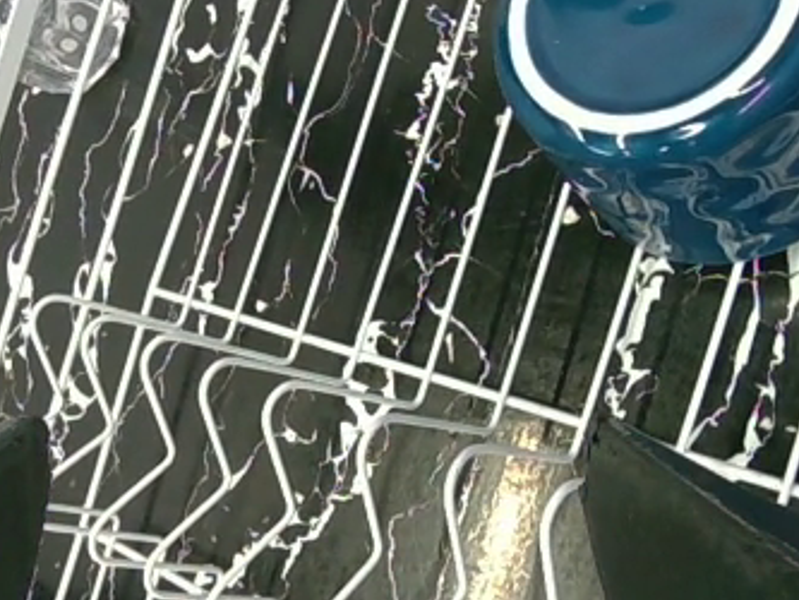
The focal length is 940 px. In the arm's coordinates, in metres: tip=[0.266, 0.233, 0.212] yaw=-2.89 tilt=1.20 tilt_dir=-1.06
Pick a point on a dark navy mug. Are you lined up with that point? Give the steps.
Dark navy mug: pixel (694, 51)
Where the gripper would land if lowered straight down: (638, 504)
Error right in the image ≈ 0.051 m
Error up in the image ≈ 0.093 m
Image right, in the arm's axes = (cos(yaw), sin(yaw)) = (cos(-2.89), sin(-2.89)) = (-0.969, -0.249)
Image up, in the arm's axes = (-sin(yaw), cos(yaw)) = (0.249, -0.969)
Move = error right × image right + error up × image up = 0.051 × (-0.969, -0.249) + 0.093 × (0.249, -0.969) = (-0.026, -0.103) m
Target = tip + move = (0.266, 0.233) + (-0.026, -0.103) = (0.240, 0.130) m
Length of the move = √((-0.026)² + (-0.103)²) = 0.106 m
Lined up (within 0.02 m)? 0.106 ≥ 0.02, so no
